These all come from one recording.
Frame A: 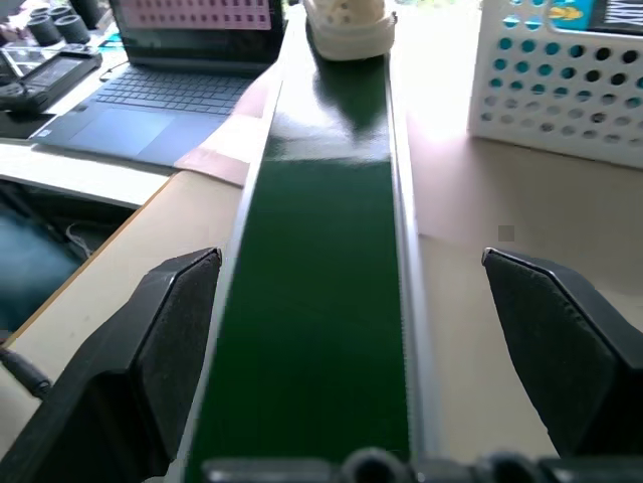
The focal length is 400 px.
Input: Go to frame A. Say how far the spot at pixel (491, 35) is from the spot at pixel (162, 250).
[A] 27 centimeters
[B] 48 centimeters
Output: [A] 27 centimeters
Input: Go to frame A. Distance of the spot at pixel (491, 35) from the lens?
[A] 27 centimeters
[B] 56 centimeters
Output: [A] 27 centimeters
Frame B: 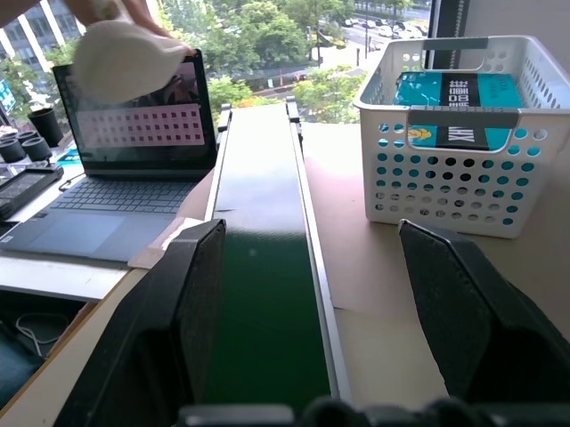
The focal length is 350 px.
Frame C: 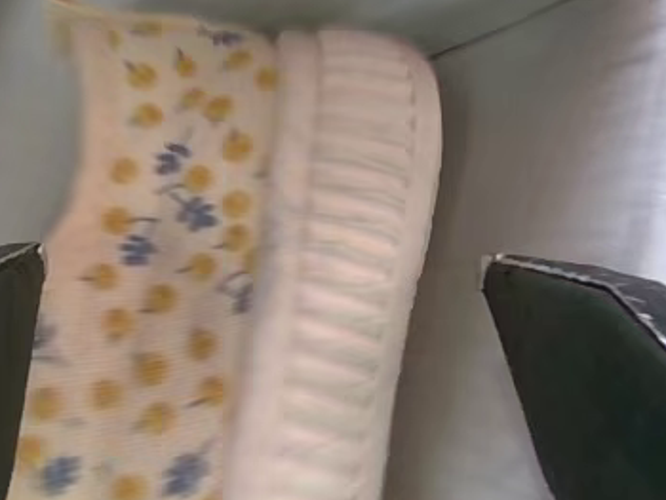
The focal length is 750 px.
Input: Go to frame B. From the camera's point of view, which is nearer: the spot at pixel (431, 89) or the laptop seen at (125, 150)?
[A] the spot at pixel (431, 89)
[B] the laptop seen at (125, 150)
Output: [A] the spot at pixel (431, 89)
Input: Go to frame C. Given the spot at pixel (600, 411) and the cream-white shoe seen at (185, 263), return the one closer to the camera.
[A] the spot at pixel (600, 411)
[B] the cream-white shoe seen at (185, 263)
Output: [A] the spot at pixel (600, 411)
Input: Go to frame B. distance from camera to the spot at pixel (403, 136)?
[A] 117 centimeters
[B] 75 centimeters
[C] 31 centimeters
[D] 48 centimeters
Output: [C] 31 centimeters
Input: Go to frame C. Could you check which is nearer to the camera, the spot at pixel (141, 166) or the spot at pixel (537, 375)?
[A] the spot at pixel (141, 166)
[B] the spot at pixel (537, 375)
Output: [B] the spot at pixel (537, 375)
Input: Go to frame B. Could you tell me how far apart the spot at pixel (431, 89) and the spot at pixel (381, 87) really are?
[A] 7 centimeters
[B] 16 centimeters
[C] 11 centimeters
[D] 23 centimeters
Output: [A] 7 centimeters
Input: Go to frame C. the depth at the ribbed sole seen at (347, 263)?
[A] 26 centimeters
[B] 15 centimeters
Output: [B] 15 centimeters
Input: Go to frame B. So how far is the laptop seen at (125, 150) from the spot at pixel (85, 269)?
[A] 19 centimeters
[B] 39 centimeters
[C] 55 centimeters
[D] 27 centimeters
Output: [D] 27 centimeters
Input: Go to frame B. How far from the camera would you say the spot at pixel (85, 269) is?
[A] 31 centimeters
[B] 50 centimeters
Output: [B] 50 centimeters
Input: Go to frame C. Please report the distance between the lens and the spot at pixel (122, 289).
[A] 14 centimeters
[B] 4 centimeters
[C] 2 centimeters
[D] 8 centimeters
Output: [A] 14 centimeters
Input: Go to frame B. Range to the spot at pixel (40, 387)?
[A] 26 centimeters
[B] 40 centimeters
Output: [A] 26 centimeters
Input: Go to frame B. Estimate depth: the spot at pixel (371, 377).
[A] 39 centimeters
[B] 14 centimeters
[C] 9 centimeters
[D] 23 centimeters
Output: [D] 23 centimeters
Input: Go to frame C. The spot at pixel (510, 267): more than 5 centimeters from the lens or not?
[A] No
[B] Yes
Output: [B] Yes
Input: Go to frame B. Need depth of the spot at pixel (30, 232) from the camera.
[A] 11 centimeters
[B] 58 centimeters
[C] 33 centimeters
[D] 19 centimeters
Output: [B] 58 centimeters
